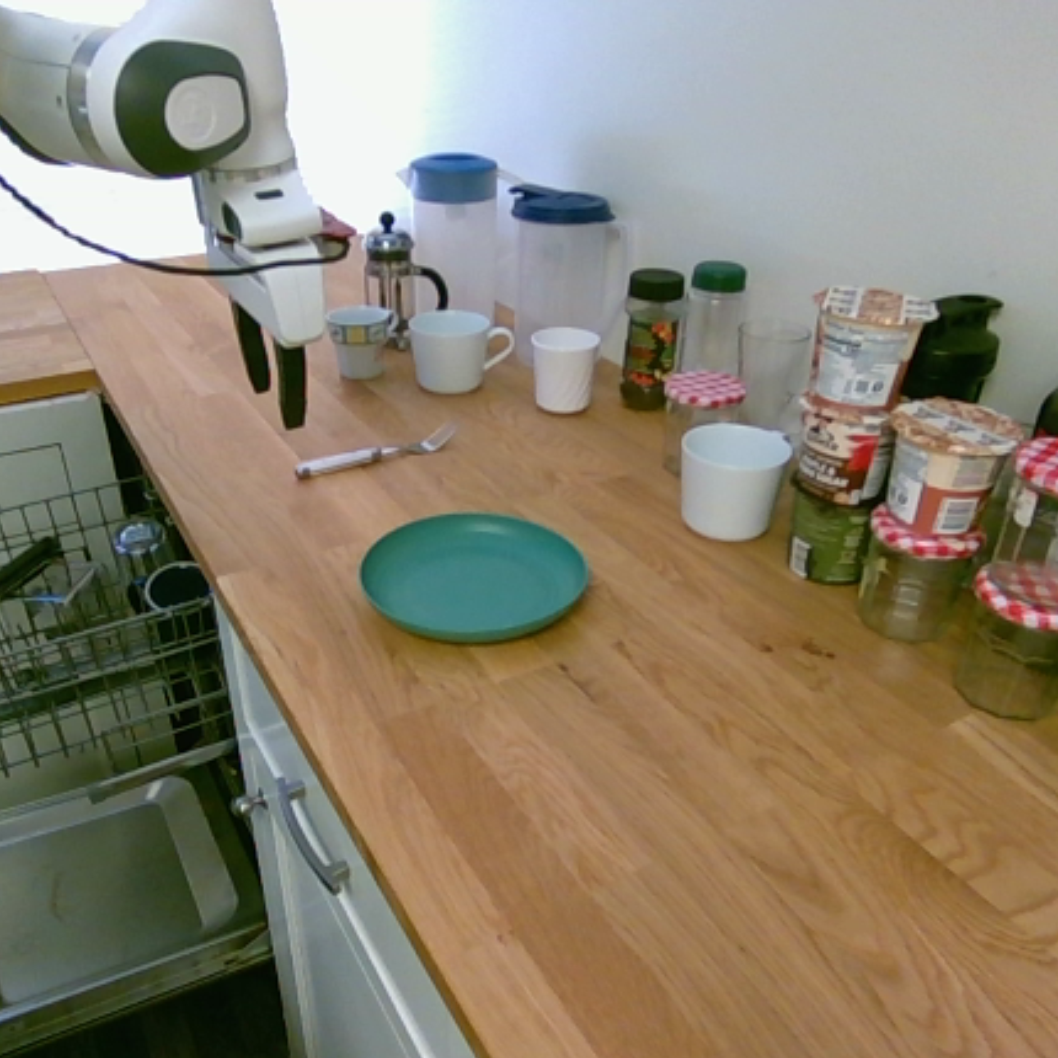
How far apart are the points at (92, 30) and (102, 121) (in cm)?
7.0
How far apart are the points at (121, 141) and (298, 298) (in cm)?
16.3
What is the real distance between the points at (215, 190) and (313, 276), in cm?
9.8
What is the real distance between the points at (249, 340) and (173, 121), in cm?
26.4
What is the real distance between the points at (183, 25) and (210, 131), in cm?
6.7
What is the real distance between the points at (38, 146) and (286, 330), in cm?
21.6
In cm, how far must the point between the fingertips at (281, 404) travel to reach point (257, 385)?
4.2
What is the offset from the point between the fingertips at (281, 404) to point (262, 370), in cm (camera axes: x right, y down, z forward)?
-2.2, -3.6, 1.5
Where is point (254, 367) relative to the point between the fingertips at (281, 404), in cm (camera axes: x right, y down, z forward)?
-2.8, -3.7, 1.0
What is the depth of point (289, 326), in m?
0.75
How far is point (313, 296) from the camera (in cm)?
74.8
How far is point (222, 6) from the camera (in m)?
0.66
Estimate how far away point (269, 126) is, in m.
0.72
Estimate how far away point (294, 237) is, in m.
0.73
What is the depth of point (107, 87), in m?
0.62
